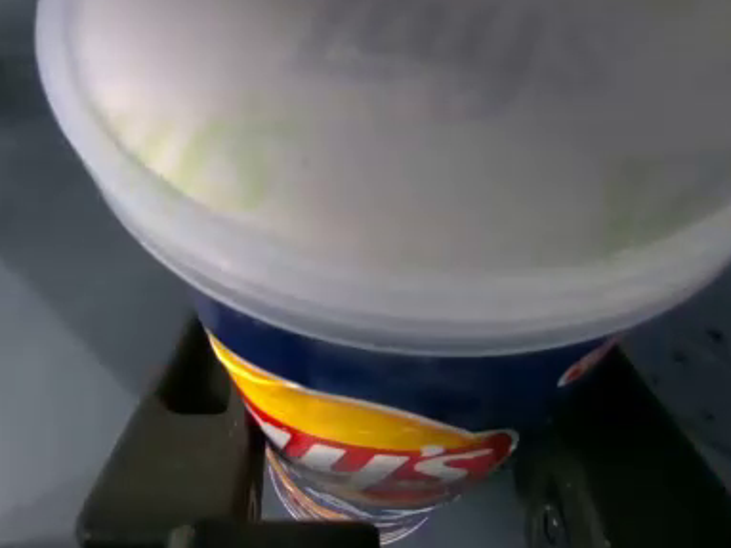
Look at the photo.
> need distance the surface at (23, 424) to the surface at (10, 29)
Report lengths in cm. Answer in JSON.
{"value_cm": 28.3}
> Judge whether the surface at (10, 29) lies more than 20 cm away from the camera. Answer in JSON.
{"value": true}
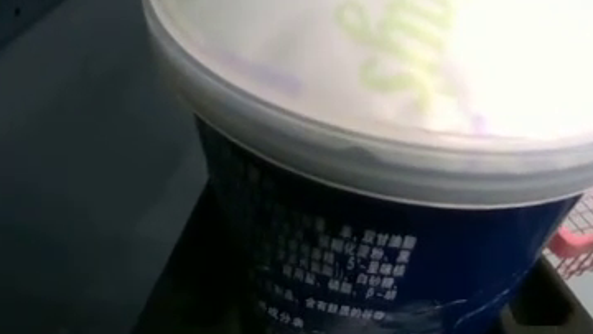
> need distance the surface at (56, 324) to the surface at (68, 150)
Report lengths in cm. Answer in JSON.
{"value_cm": 11.1}
> Judge whether the surface at (28, 12) lies more than 70 cm away from the camera. Answer in JSON.
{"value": false}
